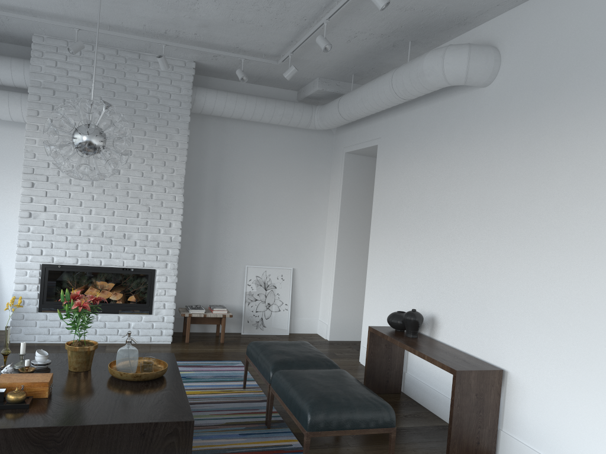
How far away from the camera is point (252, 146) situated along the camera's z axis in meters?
6.78

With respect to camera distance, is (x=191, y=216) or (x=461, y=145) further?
(x=191, y=216)

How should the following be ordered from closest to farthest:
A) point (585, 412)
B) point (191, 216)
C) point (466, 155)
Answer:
point (585, 412) → point (466, 155) → point (191, 216)

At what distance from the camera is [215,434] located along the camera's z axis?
3611 millimetres

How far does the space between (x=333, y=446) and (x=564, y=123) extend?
262 centimetres

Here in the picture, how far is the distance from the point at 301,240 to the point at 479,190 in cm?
330

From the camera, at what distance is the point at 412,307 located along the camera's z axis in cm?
491

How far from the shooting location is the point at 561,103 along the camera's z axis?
3.36 metres

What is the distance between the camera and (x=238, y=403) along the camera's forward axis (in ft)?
13.9

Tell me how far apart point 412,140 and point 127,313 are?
359 cm

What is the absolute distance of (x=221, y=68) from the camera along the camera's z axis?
6.14 m

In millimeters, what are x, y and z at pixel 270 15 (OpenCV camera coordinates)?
(-276, -1777, 4409)

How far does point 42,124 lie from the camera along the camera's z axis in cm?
548

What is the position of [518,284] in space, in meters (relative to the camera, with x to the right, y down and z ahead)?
(1.48, 0.39, 3.61)

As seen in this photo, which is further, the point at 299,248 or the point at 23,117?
the point at 299,248

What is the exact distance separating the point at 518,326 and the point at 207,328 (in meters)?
4.15

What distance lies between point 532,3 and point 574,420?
2776 millimetres

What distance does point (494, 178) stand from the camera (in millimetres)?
3930

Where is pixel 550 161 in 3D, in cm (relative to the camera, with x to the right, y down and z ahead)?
(161, -43, 342)

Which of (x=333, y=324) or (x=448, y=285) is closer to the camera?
(x=448, y=285)

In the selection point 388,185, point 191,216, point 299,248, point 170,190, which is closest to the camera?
point 388,185

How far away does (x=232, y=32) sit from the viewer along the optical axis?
16.1 ft

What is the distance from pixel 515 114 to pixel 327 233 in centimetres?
367
